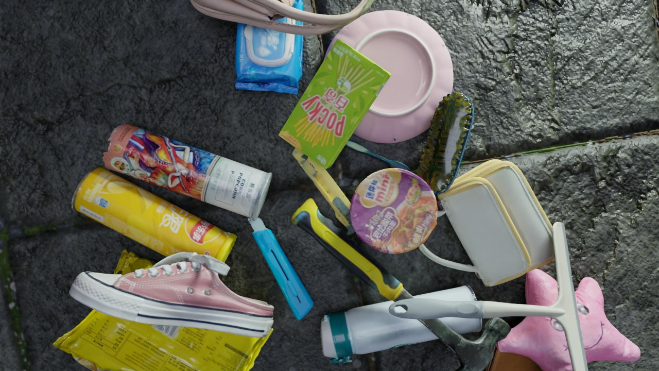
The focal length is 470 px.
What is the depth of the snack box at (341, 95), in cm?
64.8
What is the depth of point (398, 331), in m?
0.639
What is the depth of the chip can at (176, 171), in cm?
65.2
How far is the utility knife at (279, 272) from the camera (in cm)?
68.9
